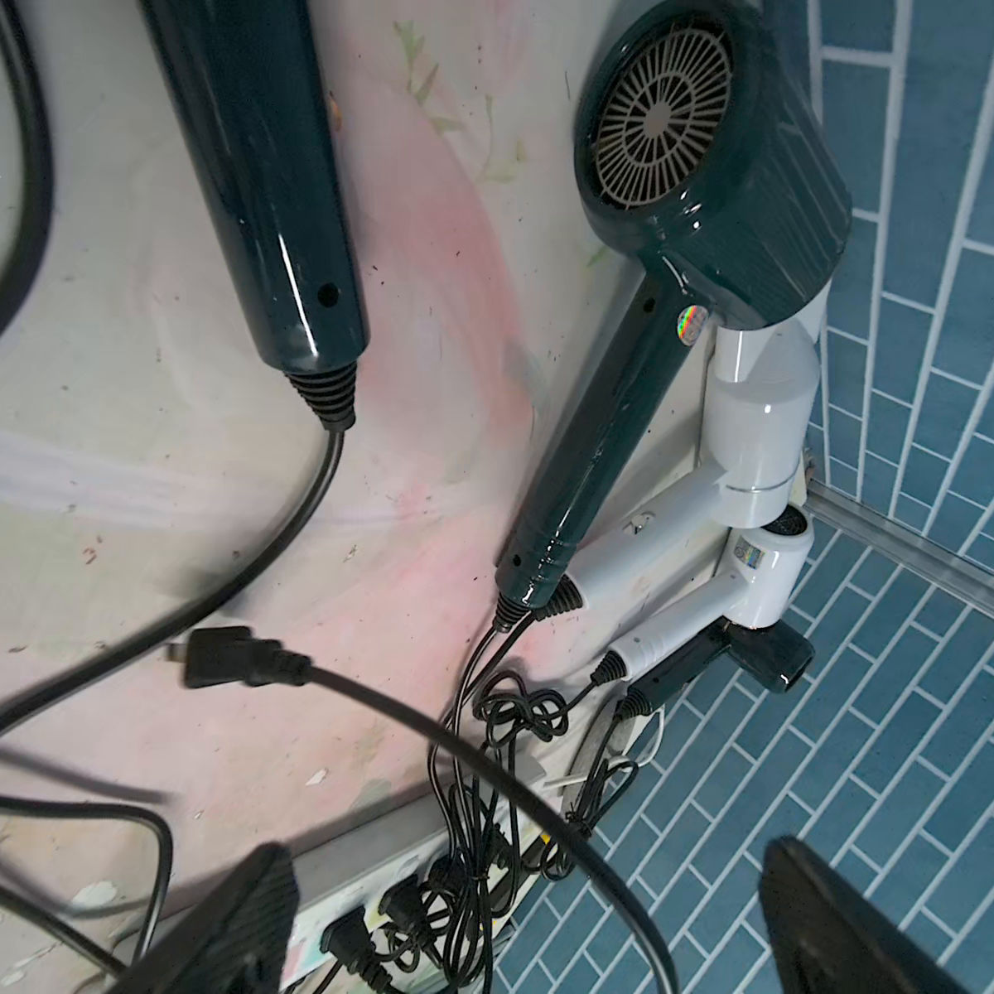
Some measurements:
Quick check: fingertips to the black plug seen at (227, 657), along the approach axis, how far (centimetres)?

Roughly 9.6 cm.

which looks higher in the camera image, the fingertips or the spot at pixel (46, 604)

The spot at pixel (46, 604).

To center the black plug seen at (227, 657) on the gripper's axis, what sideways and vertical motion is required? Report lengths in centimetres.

Left by 10.8 cm; down by 3.8 cm.

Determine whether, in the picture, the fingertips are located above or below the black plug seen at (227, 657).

Below.

